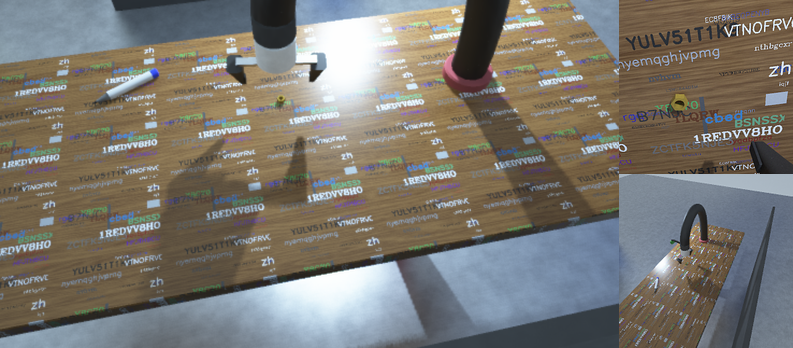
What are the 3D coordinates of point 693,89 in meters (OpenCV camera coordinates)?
(-0.011, 0.002, 0.175)

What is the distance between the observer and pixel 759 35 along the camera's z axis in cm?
15.5

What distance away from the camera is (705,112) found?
0.190m

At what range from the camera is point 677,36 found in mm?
150

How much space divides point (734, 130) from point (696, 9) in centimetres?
12.1

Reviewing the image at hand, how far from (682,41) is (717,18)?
0.030 metres

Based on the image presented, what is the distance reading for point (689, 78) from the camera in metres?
0.169

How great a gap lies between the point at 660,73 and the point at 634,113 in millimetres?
49

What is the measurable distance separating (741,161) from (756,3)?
166 millimetres

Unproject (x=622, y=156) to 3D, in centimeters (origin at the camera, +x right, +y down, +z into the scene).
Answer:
(-8.8, 7.4, 21.2)

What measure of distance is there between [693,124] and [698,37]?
86 millimetres

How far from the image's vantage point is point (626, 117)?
0.609 feet

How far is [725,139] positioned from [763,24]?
118mm

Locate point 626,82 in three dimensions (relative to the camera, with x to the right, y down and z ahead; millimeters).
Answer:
(-66, -4, 166)

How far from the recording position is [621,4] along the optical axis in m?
0.135

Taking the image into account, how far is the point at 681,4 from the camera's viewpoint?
5.46 inches

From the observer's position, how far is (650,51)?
0.506 feet

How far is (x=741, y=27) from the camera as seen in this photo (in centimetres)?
15.1
